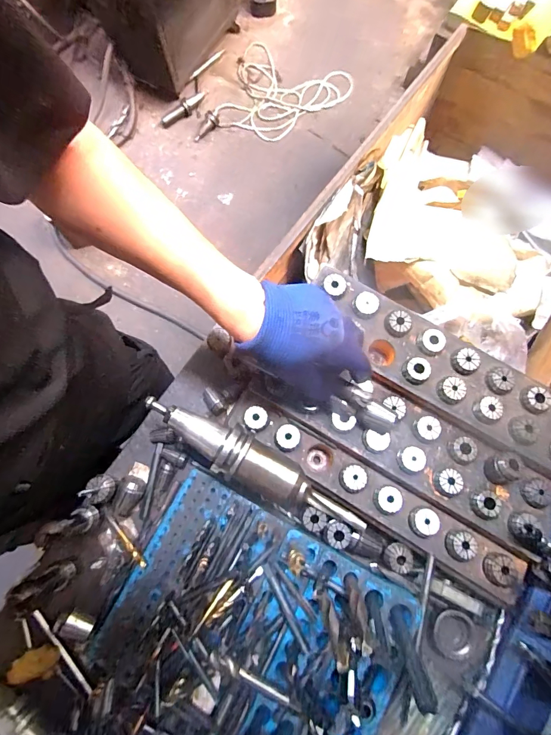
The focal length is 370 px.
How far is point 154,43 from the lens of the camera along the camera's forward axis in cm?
131.1

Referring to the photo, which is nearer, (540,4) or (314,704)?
(314,704)

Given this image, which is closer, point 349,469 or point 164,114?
point 349,469

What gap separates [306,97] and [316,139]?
0.239m

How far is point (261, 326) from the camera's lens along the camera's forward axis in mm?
348

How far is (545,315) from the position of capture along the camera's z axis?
79.2cm

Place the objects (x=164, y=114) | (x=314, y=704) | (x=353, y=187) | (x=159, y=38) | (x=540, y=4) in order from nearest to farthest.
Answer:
(x=314, y=704)
(x=353, y=187)
(x=540, y=4)
(x=159, y=38)
(x=164, y=114)

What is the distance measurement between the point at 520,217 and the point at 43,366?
110.1 cm

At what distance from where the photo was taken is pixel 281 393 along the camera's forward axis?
1.457 ft

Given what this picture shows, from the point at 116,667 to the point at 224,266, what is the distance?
0.445 m

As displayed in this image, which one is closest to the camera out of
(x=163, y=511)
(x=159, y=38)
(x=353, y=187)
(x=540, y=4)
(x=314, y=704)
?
(x=314, y=704)

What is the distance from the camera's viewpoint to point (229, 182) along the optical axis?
4.998 ft

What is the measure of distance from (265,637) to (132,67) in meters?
1.862

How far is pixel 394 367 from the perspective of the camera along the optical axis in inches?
17.45

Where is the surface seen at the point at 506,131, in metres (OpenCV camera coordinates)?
(0.606, -0.619, 0.982)

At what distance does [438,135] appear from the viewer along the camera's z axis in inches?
42.99

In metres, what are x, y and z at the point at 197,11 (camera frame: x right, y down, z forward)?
(-0.280, -1.282, 1.346)

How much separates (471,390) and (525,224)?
0.760 meters

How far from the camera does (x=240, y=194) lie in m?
1.506

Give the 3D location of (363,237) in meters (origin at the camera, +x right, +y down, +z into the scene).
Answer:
(0.201, -0.296, 0.853)

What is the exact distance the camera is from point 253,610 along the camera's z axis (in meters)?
0.409

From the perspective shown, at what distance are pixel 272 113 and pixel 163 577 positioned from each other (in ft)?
5.484

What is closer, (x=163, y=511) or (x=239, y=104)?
(x=163, y=511)
